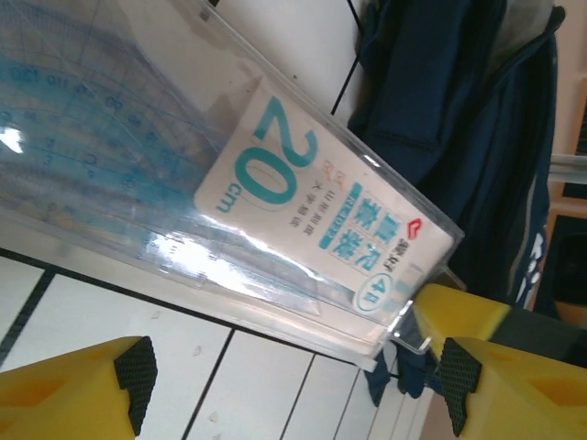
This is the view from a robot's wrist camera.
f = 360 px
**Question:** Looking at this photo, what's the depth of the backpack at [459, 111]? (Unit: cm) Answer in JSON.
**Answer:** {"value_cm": 21.5}

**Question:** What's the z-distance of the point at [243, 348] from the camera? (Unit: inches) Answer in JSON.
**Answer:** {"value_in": 8.1}

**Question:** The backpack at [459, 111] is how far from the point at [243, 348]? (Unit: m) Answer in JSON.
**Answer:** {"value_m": 0.188}

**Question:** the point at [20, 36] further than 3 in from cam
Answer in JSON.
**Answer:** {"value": true}

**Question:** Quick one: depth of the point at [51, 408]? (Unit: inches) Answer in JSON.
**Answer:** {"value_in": 2.3}

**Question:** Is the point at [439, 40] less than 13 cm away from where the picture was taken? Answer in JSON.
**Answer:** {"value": false}

